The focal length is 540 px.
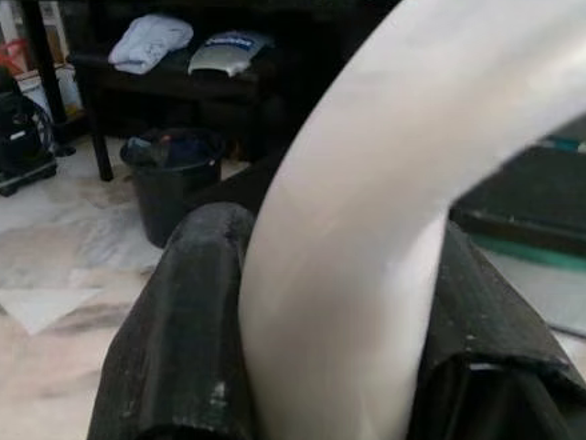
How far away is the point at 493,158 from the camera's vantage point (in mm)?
78

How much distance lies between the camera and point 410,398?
6.5 cm

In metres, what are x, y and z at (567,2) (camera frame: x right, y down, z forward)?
(0.032, -0.025, 0.067)

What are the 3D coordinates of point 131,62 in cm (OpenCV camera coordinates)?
(-44.1, -43.2, 145.8)

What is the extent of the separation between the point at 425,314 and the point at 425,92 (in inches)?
1.14

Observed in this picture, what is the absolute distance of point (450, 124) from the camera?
0.074m

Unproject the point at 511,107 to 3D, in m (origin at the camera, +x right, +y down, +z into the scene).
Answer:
(0.028, -0.014, 0.072)

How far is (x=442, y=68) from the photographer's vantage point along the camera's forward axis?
0.236 ft

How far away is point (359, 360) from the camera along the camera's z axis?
61mm

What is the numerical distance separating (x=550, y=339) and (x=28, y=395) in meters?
1.167

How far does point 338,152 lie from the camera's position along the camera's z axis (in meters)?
0.079

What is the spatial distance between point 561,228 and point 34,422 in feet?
3.224

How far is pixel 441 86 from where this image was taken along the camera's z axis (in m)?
0.072

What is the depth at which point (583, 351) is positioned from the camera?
3.804 ft

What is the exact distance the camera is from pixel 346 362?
6.1 centimetres
